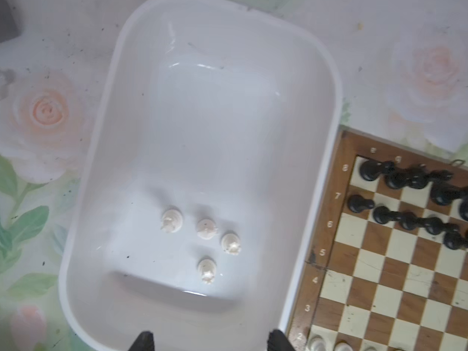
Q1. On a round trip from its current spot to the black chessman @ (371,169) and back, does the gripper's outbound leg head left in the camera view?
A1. No.

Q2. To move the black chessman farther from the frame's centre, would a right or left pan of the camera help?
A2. Left.

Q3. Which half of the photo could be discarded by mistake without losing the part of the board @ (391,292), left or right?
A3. Left.

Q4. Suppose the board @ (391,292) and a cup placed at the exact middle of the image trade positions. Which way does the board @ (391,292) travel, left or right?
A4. Left.

